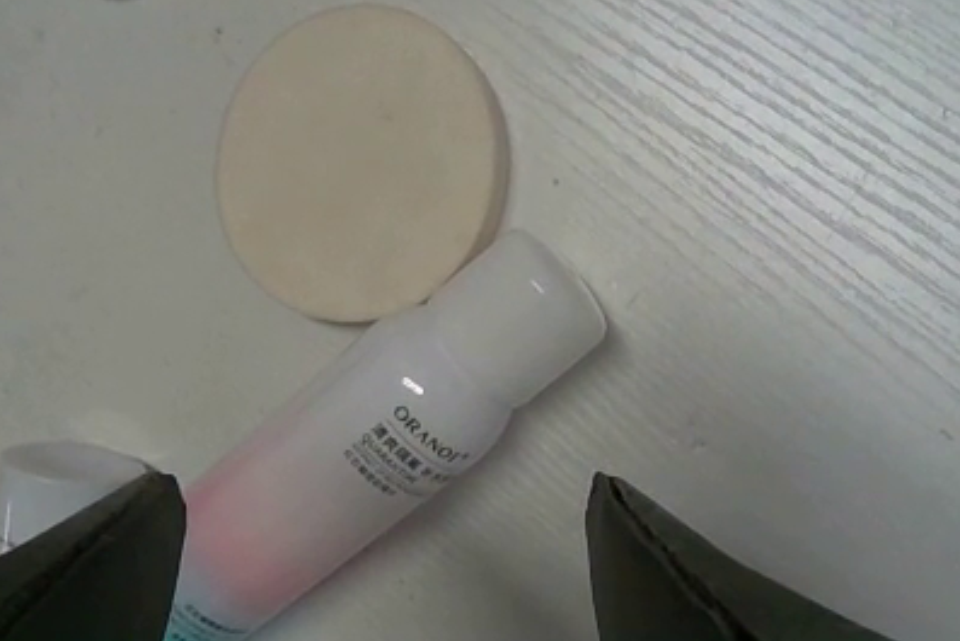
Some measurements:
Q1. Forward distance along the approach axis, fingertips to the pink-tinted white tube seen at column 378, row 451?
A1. Roughly 5.5 cm.

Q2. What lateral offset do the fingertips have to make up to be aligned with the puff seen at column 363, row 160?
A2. Left by 1.1 cm.

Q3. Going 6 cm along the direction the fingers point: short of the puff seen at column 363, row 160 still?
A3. Yes.

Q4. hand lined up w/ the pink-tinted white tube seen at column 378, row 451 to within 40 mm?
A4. No.

